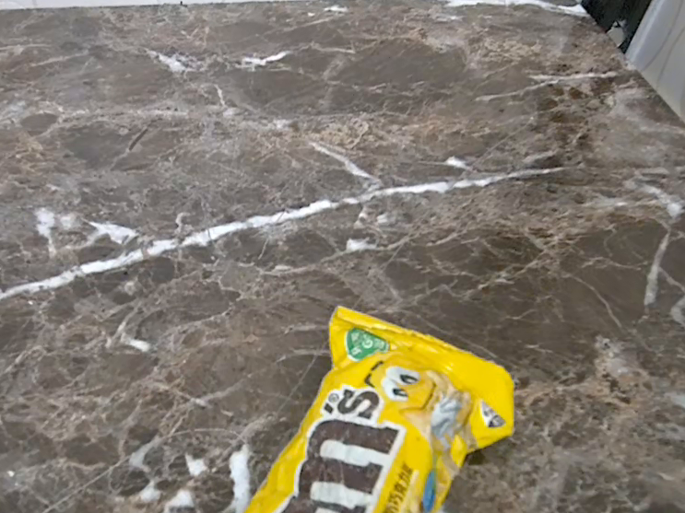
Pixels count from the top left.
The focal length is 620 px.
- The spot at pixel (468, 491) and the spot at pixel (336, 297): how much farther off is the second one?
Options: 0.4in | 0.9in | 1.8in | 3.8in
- 1.8in
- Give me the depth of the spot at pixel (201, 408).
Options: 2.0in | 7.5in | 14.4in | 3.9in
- 7.5in
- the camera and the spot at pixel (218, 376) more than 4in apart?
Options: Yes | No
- Yes
